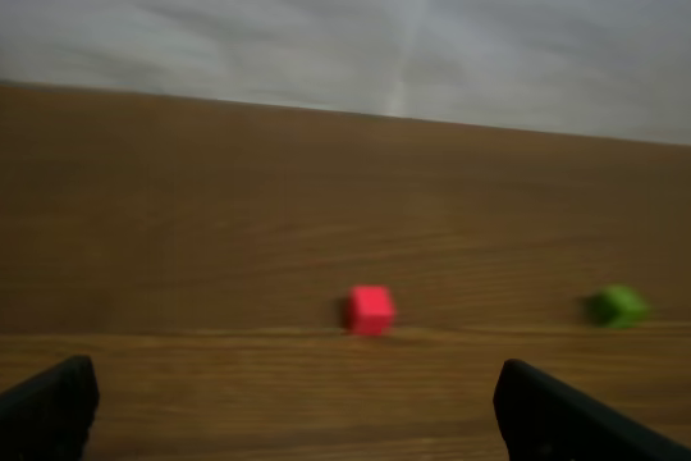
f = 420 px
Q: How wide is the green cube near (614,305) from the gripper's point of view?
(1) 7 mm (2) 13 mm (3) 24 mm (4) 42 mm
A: 4
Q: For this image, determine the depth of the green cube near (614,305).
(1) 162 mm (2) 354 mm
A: 2
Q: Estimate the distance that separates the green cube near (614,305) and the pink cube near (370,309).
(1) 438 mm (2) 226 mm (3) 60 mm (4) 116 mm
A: 2
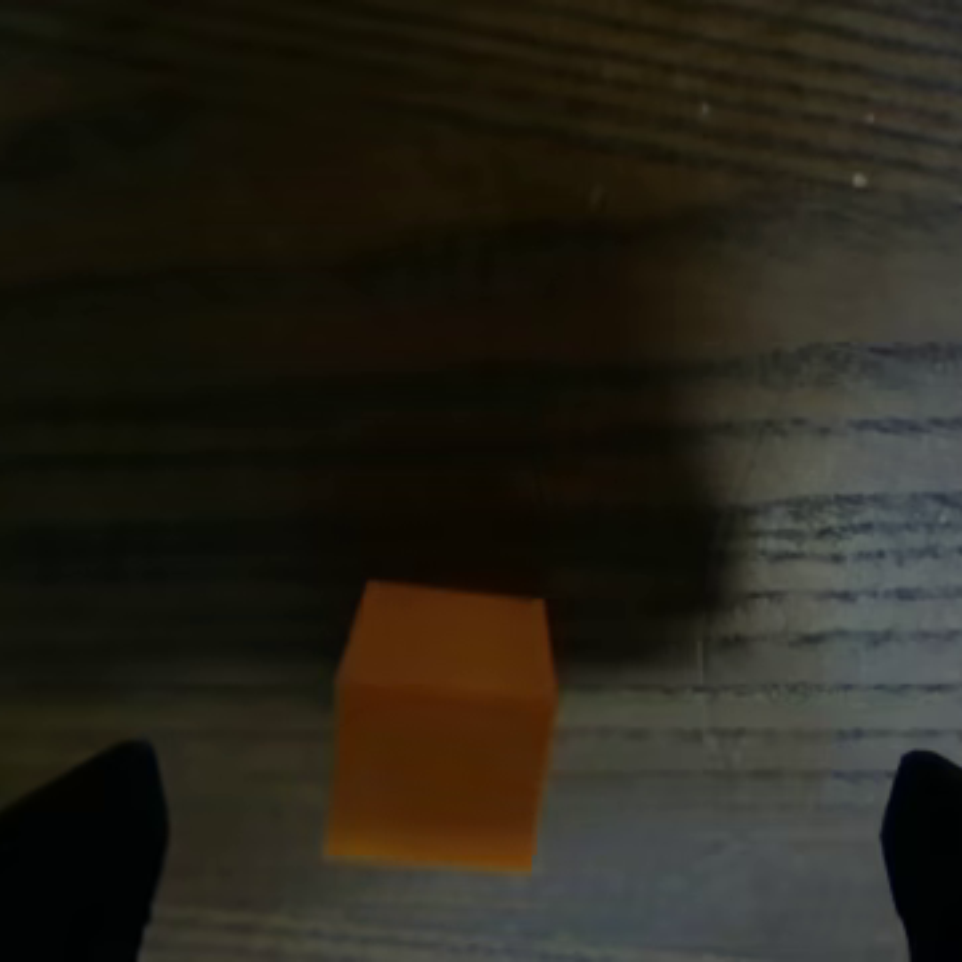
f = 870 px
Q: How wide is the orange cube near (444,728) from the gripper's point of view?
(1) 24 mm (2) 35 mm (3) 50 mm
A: 1
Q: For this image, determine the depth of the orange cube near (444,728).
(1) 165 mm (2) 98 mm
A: 2
